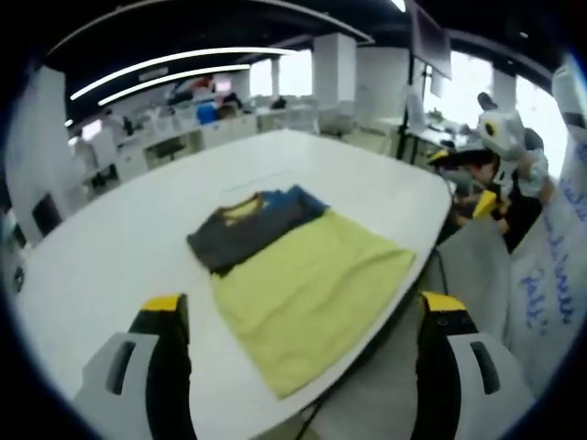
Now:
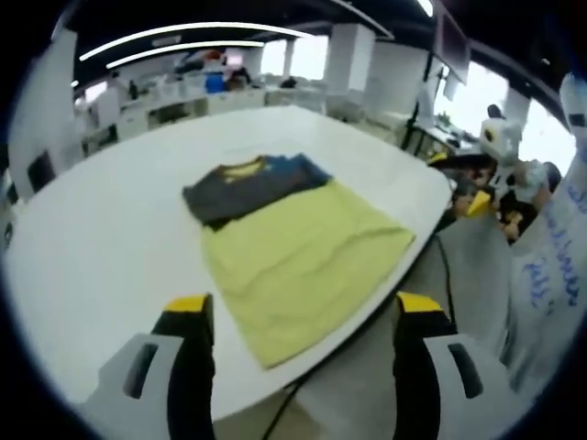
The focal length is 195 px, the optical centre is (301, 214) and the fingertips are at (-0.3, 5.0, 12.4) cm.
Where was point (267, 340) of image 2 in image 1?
[279, 373]
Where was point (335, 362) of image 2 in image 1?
[344, 388]
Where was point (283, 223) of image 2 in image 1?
[285, 262]
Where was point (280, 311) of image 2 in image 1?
[289, 347]
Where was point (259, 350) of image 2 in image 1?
[274, 383]
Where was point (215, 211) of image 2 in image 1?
[218, 257]
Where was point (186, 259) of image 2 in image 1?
[199, 307]
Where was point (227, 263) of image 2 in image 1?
[237, 308]
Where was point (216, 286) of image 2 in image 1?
[230, 330]
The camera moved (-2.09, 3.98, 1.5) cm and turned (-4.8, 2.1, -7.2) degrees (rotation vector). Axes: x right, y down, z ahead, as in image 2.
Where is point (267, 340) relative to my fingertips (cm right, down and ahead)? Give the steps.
Match in image 1: (279, 373)
Lens distortion: too large to triangulate
Depth ≈ 19.6 cm
Right of the camera ≈ -4.1 cm
Down from the camera ≈ 15.1 cm
From the fingertips = (right, down, depth) - fingertips = (-4.1, 15.1, 19.6) - (-0.3, 5.0, 12.4) = (-3.8, 10.1, 7.2) cm
Is that point where the fingertips would close? no
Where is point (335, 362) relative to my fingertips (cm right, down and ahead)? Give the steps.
Match in image 1: (344, 388)
Lens distortion: large, but it has little effect on this depth
Corrected for the turn = (344, 388) rotated by (4.8, -2.1, 7.2) degrees = (314, 363)
Parallax in x = 314 - 335 = -21 px
Pixels from centre = 314 - 301 = 13 px
Depth = (focal length × move right - pixels from centre × move ahead) / parallax = (195 × (-2.09) - 13 × 1.5) / (-21) = (-407.55 - 19.5) / (-21) = -427.05 / (-21) = 20.3 cm
Right of the camera ≈ 4.6 cm
Down from the camera ≈ 19.8 cm
From the fingertips = (right, down, depth) - fingertips = (4.6, 19.8, 20.3) - (-0.3, 5.0, 12.4) = (4.9, 14.8, 7.9) cm
Is that point where the fingertips would close? no
